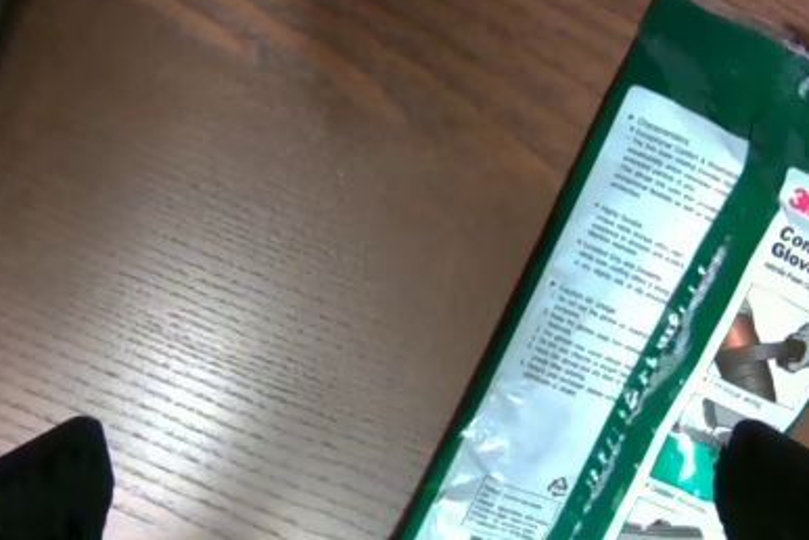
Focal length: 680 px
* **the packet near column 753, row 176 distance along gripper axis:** 169 mm
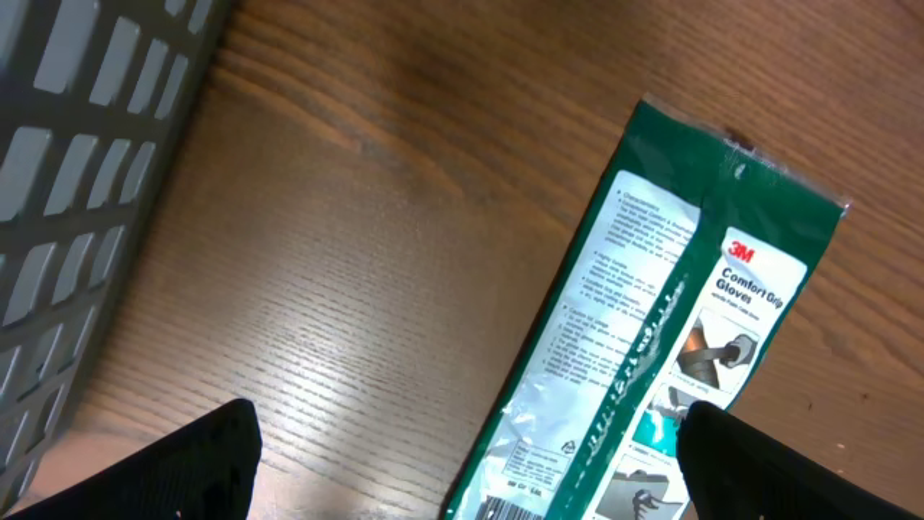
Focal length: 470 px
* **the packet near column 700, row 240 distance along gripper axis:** 167 mm
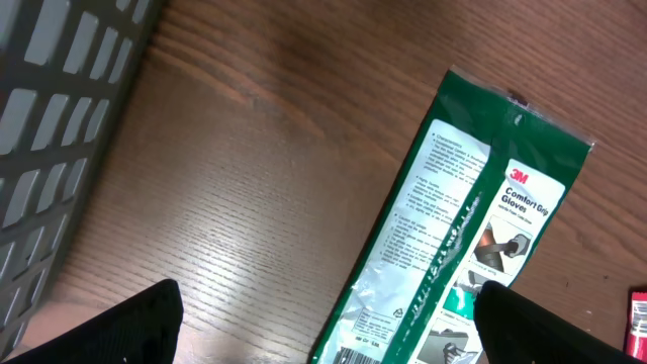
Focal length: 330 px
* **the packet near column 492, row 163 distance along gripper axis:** 169 mm
